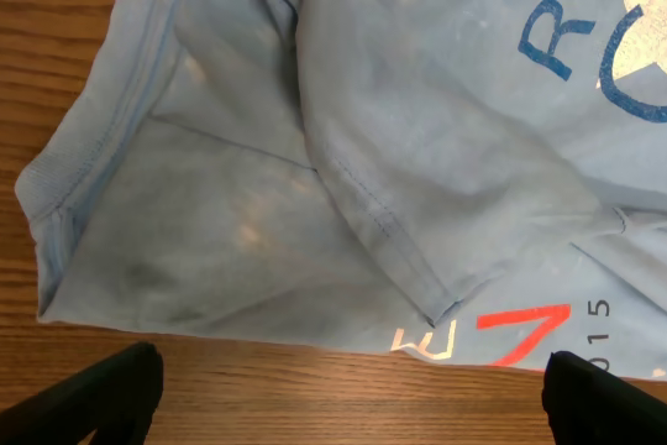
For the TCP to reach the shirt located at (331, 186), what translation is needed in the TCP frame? left 11 millimeters; up 5 millimeters; forward 107 millimeters
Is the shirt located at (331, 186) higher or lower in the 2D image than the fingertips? higher
